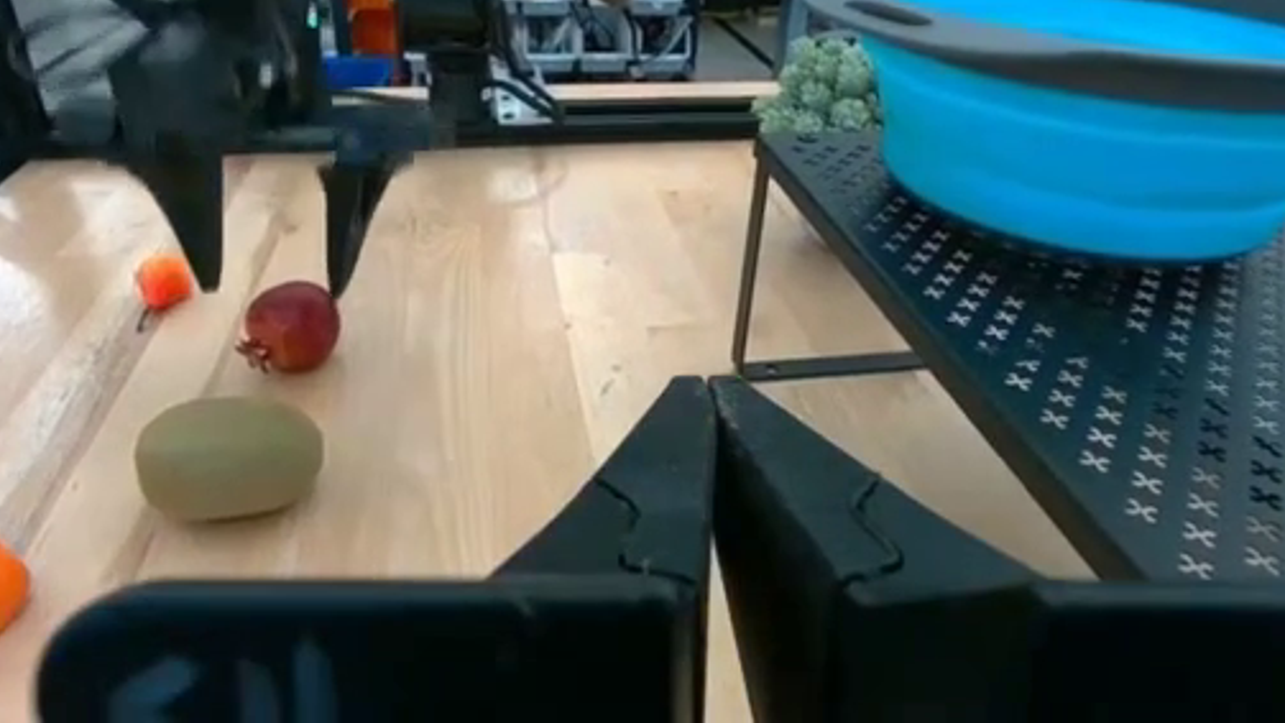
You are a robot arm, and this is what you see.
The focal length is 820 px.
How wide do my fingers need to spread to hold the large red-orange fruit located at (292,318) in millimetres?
47 mm
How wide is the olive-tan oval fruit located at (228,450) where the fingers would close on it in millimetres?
48 mm
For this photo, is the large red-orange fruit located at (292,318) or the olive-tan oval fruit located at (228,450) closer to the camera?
the olive-tan oval fruit
